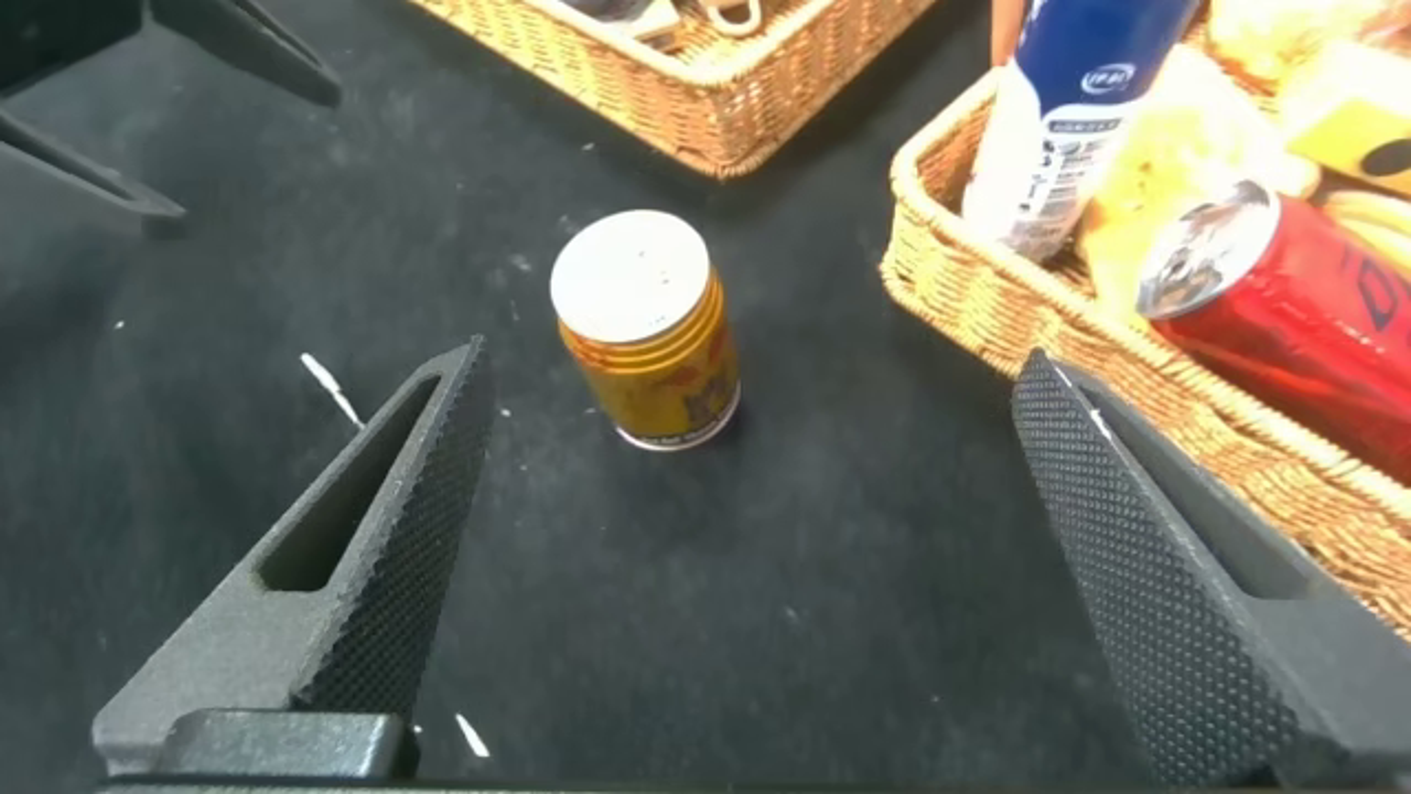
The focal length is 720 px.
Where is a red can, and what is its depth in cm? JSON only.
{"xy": [1275, 301], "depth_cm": 21.4}
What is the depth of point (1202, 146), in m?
0.29
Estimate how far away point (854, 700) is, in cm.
27.0
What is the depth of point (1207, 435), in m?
0.25
